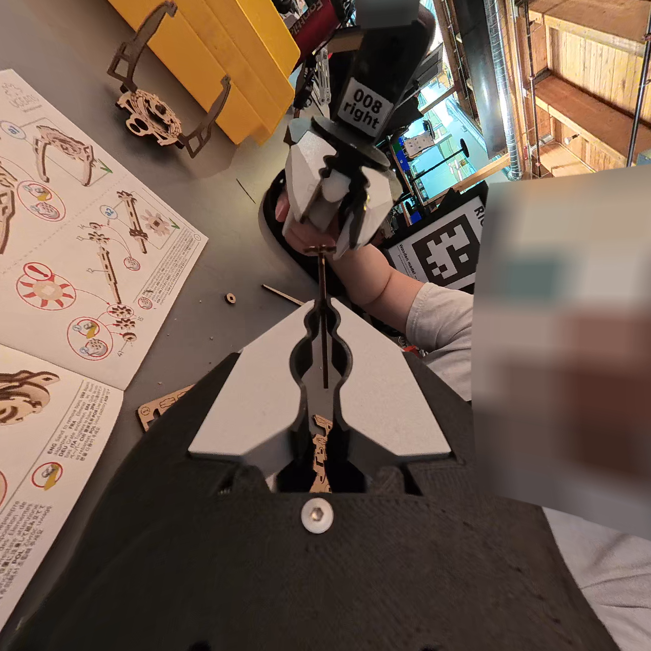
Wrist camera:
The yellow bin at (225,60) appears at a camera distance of 0.289 meters.
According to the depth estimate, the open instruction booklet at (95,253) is 0.168 meters from the camera.
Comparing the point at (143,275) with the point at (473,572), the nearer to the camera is the point at (473,572).
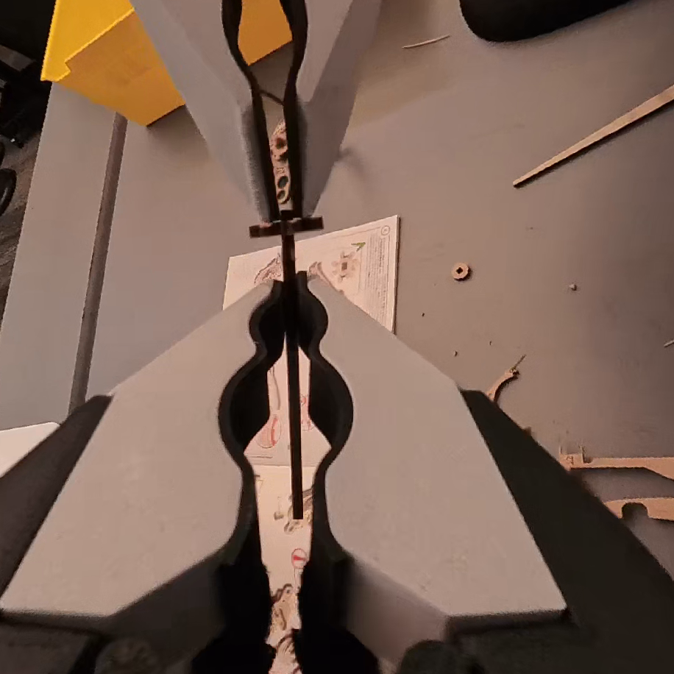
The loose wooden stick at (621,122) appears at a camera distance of 0.306 meters.
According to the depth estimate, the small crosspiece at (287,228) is 0.134 meters from the camera.
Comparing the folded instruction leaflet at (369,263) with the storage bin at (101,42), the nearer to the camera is the folded instruction leaflet.
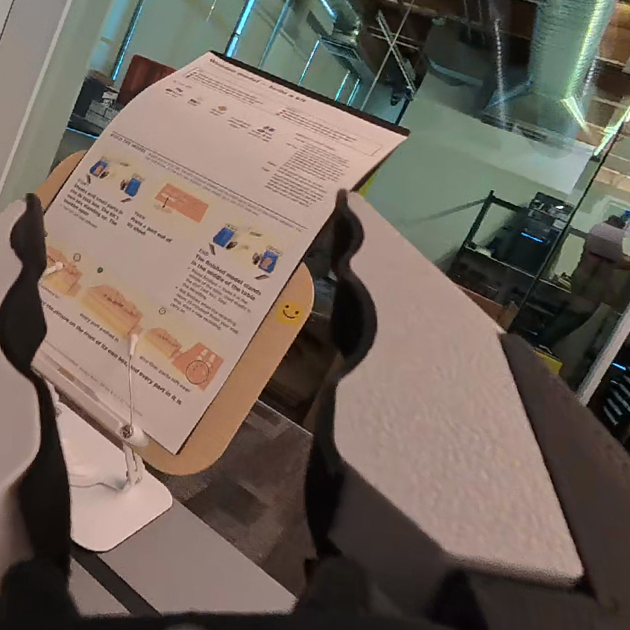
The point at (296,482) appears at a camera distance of 2.585 meters.
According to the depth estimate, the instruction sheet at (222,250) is 0.583 meters from the camera.
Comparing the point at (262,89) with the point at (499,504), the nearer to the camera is the point at (499,504).
